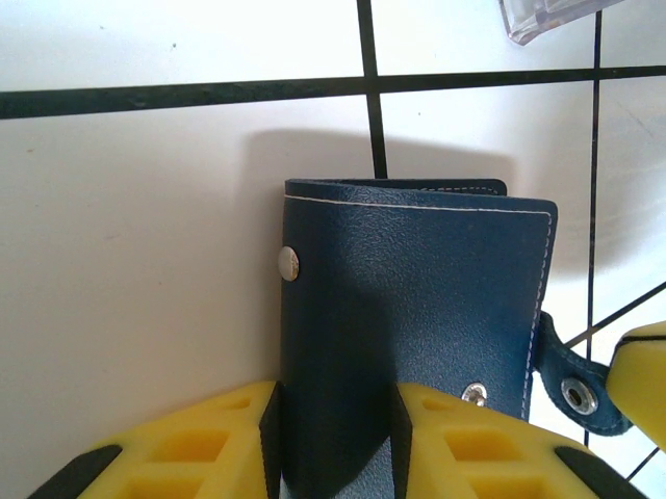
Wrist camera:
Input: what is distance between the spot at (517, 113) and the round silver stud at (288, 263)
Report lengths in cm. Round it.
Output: Roughly 9 centimeters in a straight line.
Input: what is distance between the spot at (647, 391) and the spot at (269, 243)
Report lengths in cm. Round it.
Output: Roughly 9 centimeters in a straight line.
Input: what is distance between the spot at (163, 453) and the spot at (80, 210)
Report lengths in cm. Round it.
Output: Roughly 4 centimeters in a straight line.
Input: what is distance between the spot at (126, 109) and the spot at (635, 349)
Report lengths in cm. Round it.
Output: Roughly 12 centimeters in a straight line.
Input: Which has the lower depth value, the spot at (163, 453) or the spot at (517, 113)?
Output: Looks like the spot at (163, 453).
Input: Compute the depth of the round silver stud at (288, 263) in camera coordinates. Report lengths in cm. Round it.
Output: It's about 8 centimeters away.
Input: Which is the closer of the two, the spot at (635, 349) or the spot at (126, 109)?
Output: The spot at (126, 109) is in front.
